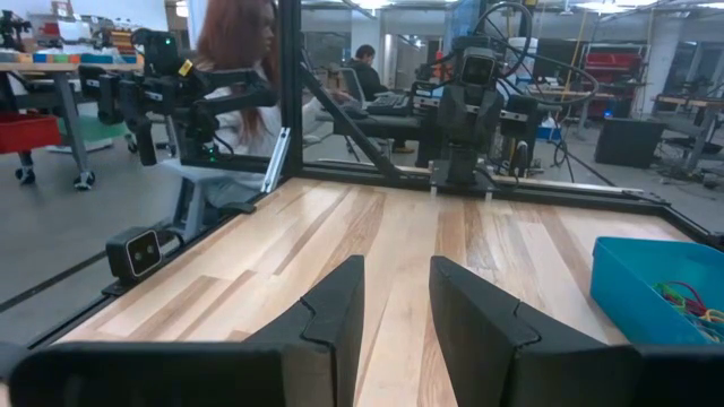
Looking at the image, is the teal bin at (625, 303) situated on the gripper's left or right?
right
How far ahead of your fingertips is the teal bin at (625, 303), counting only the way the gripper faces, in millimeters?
207mm
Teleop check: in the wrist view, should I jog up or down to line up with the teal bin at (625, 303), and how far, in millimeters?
160mm down
